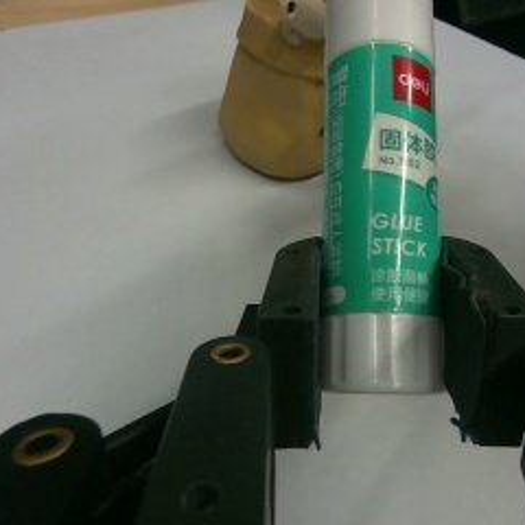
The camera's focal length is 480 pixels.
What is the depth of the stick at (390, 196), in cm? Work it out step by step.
Actual span: about 2.0 cm
Edge pixels: (324, 196), (436, 196)
Span in pixels = 436 - 324 = 112 px
Depth = focal length * actual span / span in pixels = 480 * 2.0 / 112 = 8.6 cm
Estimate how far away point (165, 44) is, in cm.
34.9
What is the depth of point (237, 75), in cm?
24.3
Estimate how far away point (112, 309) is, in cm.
18.3
